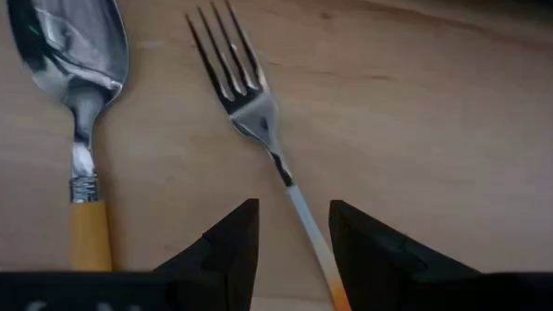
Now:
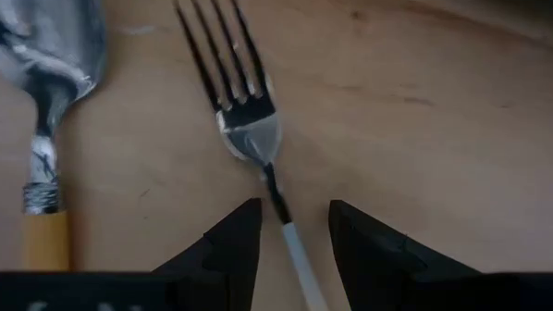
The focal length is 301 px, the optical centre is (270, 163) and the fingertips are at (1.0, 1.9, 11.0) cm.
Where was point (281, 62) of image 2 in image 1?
[271, 57]
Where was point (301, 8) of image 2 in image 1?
[282, 14]
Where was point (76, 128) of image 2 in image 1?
[108, 128]
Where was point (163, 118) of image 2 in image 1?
[180, 115]
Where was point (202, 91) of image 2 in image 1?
[210, 88]
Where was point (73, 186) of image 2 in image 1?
[108, 178]
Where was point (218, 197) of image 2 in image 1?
[235, 178]
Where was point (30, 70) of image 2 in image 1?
[69, 83]
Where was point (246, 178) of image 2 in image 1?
[255, 156]
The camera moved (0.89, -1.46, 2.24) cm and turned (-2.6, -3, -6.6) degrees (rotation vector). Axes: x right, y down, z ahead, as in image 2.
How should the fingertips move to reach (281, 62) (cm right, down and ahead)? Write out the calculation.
Match in image 1: (271, 57)
Lens distortion: small
Corrected for the turn = (271, 57) rotated by (2.6, 3, 6.6) degrees = (300, 43)
Parallax in x = 300 - 281 = 19 px
Pixels from centre = 300 - 270 = 30 px
Depth = (focal length * move right - pixels from centre * move ahead) / parallax = (301 * 0.89 - 30 * 2.24) / 19 = (267.89 - 67.2) / 19 = 200.69 / 19 = 10.6 cm
Right of the camera = (x - centre x) * depth / focal length = (281 - 270) * 10.6 / 301 = 0.4 cm
Down from the camera = (y - centre y) * depth / focal length = (62 - 163) * 10.6 / 301 = -3.6 cm
Offset = (right, down, depth) - fingertips = (0.4, -3.6, 10.6) - (1.0, 1.9, 11.0) = (-0.6, -5.5, -0.4) cm
Would closing now pinch that exact spot? no
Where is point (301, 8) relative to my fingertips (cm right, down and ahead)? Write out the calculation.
Match in image 1: (282, 14)
Lens distortion: small
Corrected for the turn = (282, 14) rotated by (2.6, 3, 6.6) degrees = (317, -1)
Parallax in x = 317 - 301 = 16 px
Pixels from centre = 317 - 270 = 47 px
Depth = (focal length * move right - pixels from centre * move ahead) / parallax = (301 * 0.89 - 47 * 2.24) / 16 = (267.89 - 105.28) / 16 = 162.61 / 16 = 10.2 cm
Right of the camera = (x - centre x) * depth / focal length = (301 - 270) * 10.2 / 301 = 1.1 cm
Down from the camera = (y - centre y) * depth / focal length = (8 - 163) * 10.2 / 301 = -5.3 cm
Offset = (right, down, depth) - fingertips = (1.1, -5.3, 10.2) - (1.0, 1.9, 11.0) = (0.1, -7.2, -0.8) cm
Would closing now pinch that exact spot? no
